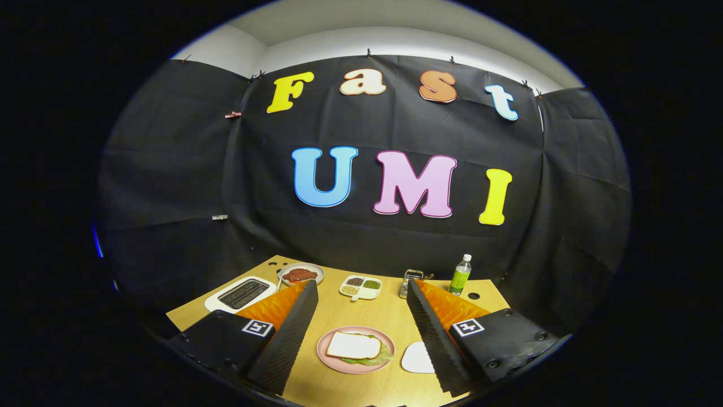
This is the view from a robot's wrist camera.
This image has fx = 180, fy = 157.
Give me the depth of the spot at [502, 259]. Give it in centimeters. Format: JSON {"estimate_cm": 75.1}
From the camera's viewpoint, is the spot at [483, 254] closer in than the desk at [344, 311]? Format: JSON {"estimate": false}
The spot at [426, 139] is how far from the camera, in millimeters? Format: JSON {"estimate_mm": 720}
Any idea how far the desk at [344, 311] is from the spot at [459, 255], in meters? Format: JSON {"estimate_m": 0.587}
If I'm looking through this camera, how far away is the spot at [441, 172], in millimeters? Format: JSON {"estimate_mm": 727}
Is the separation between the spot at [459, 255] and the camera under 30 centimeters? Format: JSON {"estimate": false}
